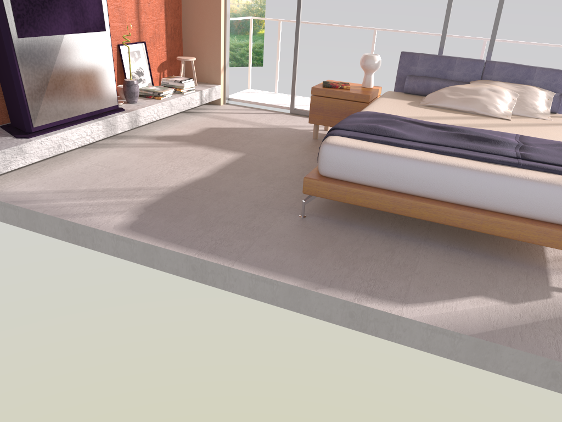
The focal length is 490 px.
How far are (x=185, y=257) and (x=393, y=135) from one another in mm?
1681

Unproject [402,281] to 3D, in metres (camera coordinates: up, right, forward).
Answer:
(-0.41, 0.70, 2.83)

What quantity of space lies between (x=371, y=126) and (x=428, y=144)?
437 mm

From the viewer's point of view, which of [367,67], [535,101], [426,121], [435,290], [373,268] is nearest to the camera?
[435,290]

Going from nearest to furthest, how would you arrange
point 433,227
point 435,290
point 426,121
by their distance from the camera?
point 435,290, point 433,227, point 426,121

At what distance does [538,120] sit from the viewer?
4.28 metres

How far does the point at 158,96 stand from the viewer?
5468 mm

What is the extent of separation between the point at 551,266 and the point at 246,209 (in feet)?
6.80

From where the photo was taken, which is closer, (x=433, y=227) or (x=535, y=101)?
(x=433, y=227)

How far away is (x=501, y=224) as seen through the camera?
2990mm

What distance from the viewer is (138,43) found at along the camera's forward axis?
5.62 meters

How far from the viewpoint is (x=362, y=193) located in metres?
3.28

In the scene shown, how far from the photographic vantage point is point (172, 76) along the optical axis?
5949mm

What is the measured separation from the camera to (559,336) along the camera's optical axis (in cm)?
245

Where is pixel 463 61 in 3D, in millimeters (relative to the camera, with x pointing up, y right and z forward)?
(1500, 1838, 4901)

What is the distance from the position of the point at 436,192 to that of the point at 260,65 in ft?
75.1

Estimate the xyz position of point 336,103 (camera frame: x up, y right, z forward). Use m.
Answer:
(1.12, 0.57, 5.06)

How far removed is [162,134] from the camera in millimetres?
5172

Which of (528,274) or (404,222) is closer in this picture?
(528,274)

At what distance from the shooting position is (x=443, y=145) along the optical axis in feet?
11.0

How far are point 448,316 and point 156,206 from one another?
212cm

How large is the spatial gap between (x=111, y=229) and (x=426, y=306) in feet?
6.63

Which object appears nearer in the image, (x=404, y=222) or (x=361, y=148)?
(x=361, y=148)
